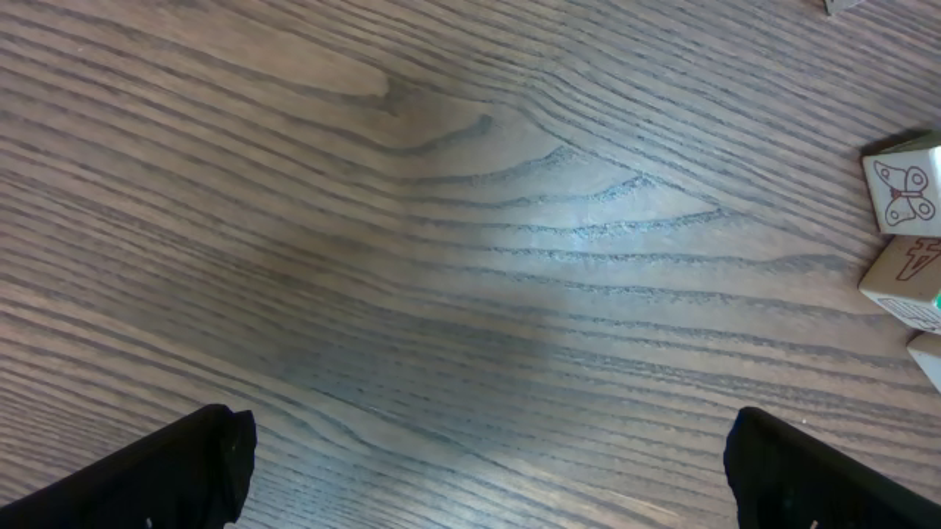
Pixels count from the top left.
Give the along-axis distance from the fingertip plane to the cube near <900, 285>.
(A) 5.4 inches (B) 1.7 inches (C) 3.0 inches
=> C
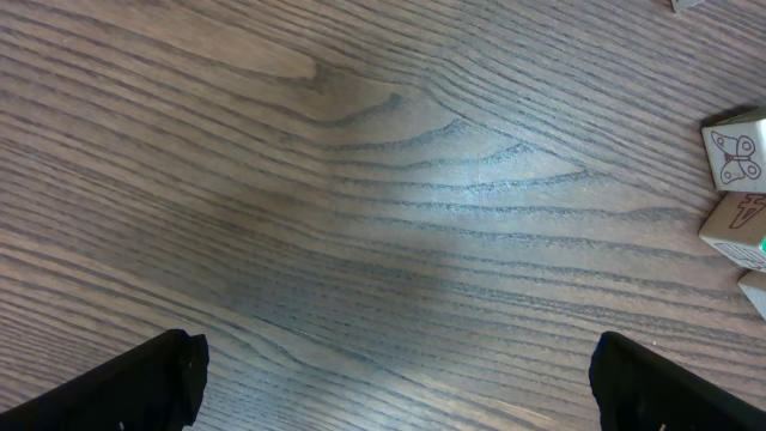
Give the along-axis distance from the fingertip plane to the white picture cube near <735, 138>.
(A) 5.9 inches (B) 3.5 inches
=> B
